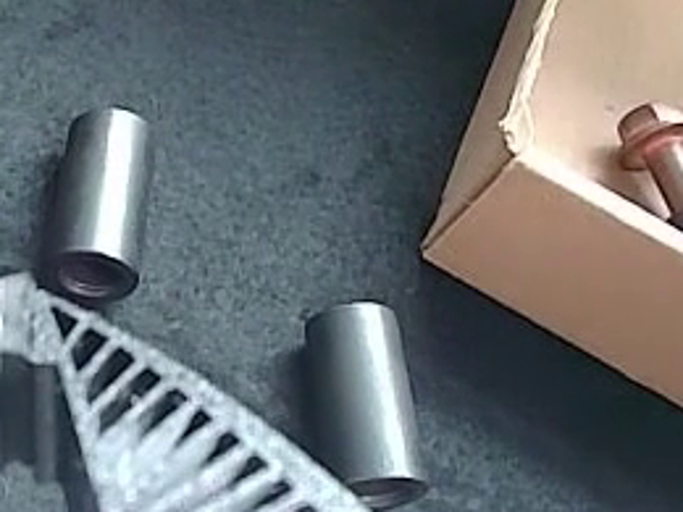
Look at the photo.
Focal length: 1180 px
Give me the depth of pixel x=568, y=379. Roughly is fine.
Close to 25cm.
Give me the depth of pixel x=665, y=424. Roughly is fine.
Close to 25cm.
Give me the depth of pixel x=111, y=487. Roughly is fine.
Close to 10cm.
Give me the depth of pixel x=48, y=221. Roughly is fine.
Close to 21cm.
Give me the depth of pixel x=32, y=413. Roughly is fine.
Close to 12cm.
Give me the depth of pixel x=524, y=208. Roughly is fine.
Close to 23cm.
